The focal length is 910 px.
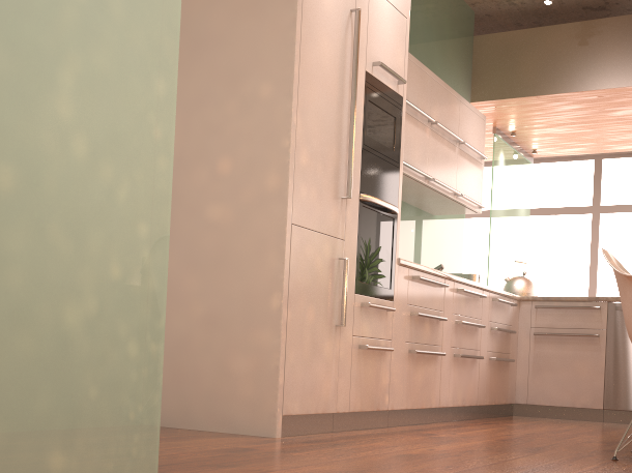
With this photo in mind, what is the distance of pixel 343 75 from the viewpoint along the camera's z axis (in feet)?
14.2

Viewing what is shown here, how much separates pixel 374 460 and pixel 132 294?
1636 mm

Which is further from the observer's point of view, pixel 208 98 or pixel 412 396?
pixel 412 396

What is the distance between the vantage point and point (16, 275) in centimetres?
140

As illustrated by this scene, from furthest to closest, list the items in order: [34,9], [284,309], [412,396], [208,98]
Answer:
[412,396] > [208,98] > [284,309] > [34,9]

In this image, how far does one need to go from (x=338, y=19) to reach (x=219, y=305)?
1.42 meters

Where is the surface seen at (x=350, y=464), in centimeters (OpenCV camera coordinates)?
(11, 73, 287)

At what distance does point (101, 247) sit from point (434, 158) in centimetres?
485

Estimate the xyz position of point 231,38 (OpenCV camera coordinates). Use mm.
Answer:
(-368, -851, 4108)

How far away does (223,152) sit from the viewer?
13.3 ft

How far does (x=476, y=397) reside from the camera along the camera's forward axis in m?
5.98

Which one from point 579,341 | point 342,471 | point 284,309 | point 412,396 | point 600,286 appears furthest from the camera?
point 600,286

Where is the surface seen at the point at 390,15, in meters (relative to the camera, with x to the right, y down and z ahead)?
(0.37, -1.11, 4.82)

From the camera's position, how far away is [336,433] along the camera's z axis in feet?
13.7

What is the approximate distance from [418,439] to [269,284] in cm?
98

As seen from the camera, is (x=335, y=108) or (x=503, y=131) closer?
(x=335, y=108)

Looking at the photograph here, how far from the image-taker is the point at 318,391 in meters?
4.05

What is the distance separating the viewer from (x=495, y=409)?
6.41 meters

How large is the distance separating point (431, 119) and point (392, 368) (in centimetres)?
197

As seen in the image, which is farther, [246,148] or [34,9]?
[246,148]

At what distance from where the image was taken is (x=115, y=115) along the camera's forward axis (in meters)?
1.62

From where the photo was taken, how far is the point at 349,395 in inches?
170

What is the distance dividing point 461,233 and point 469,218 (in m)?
4.81
